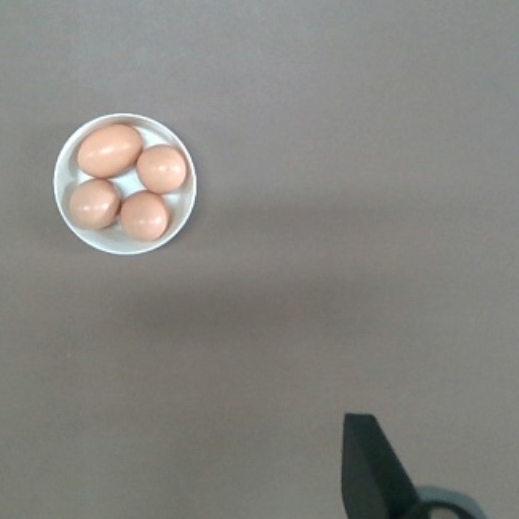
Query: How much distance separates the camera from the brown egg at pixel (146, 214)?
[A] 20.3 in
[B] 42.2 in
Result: A
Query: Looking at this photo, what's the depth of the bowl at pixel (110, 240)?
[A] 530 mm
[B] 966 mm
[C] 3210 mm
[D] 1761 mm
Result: A
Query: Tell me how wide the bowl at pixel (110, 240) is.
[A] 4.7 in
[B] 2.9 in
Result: A
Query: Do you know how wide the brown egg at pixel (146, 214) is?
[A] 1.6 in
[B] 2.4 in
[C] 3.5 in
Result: A
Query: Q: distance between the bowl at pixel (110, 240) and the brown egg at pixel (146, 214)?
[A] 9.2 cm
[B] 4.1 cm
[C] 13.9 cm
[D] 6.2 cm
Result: B
